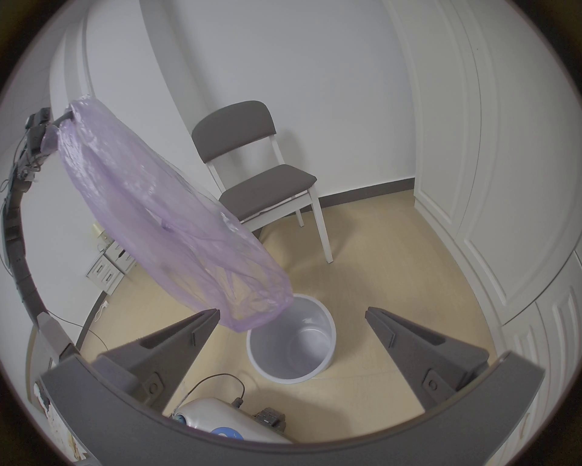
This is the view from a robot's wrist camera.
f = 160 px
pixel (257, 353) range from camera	34.7 centimeters
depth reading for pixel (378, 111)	67.8 centimeters
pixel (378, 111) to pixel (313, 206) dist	73.2 centimeters
